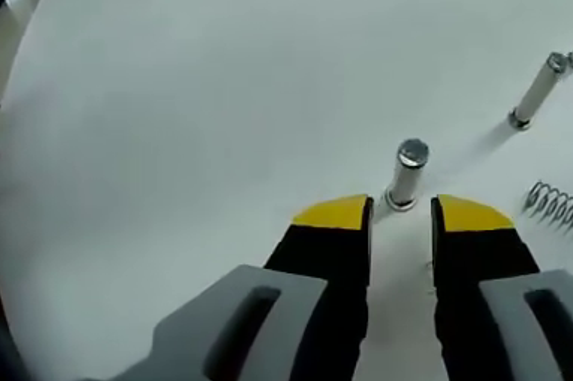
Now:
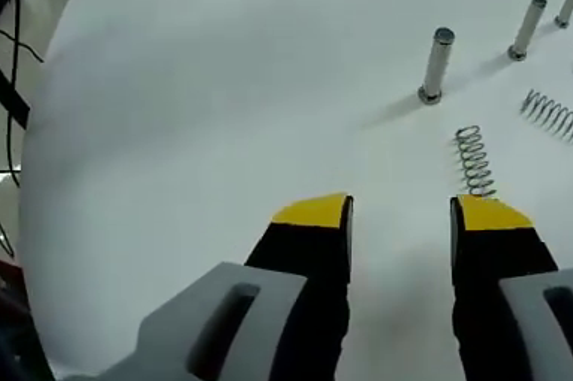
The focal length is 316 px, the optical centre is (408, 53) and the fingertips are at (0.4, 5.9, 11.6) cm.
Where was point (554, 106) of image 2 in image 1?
[569, 200]
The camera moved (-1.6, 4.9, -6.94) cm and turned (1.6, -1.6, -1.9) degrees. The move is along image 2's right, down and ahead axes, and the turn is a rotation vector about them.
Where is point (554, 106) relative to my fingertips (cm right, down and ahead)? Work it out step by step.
Same point in image 1: (569, 200)
Lens distortion: too large to triangulate
Depth ≈ 21.5 cm
Right of the camera ≈ 10.9 cm
Down from the camera ≈ 4.0 cm
From the fingertips = (right, down, depth) − fingertips = (10.9, 4.0, 21.5) − (0.4, 5.9, 11.6) = (10.5, -1.9, 9.9) cm
Is that point where the fingertips would close? no
